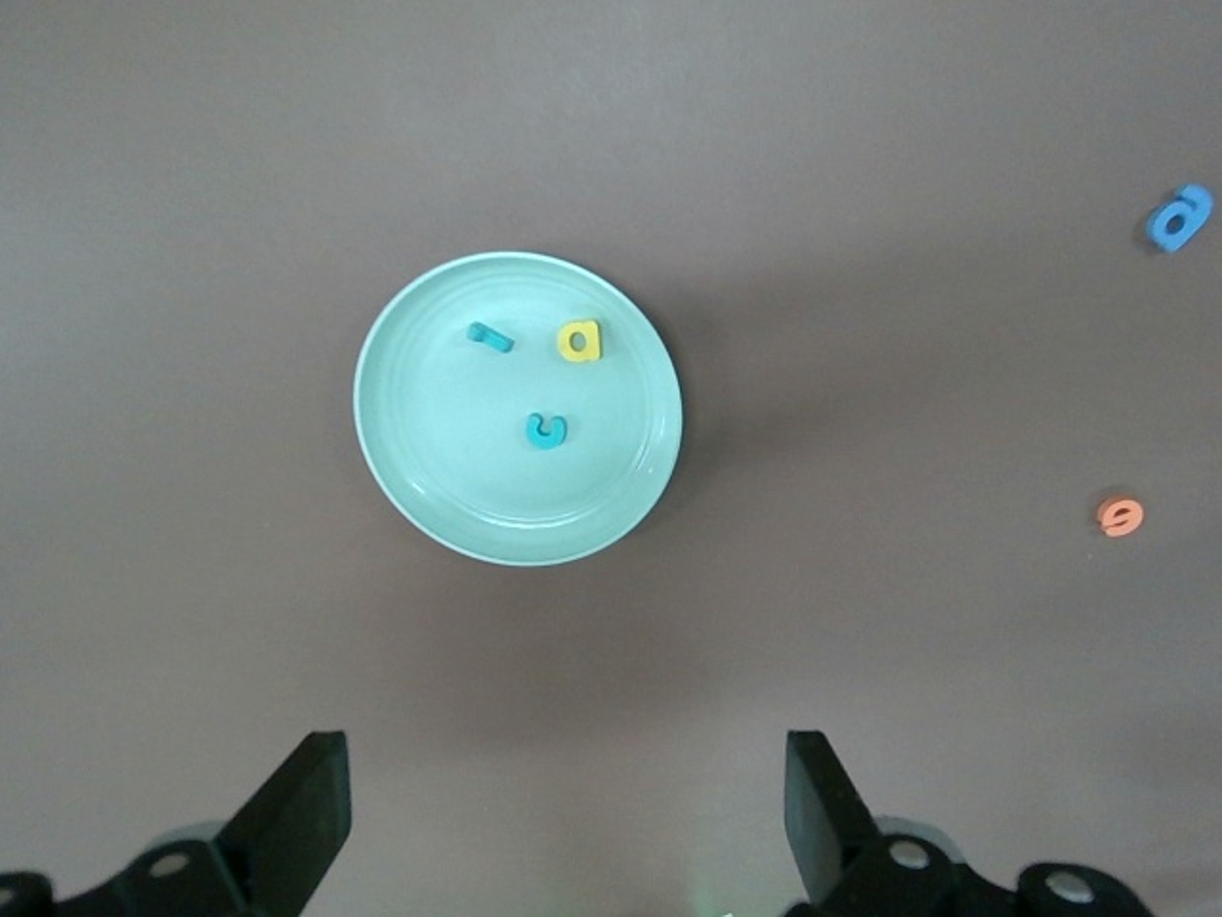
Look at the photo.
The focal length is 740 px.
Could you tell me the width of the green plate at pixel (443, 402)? It measures about 0.195m.
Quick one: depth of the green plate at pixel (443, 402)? That's 0.460m.
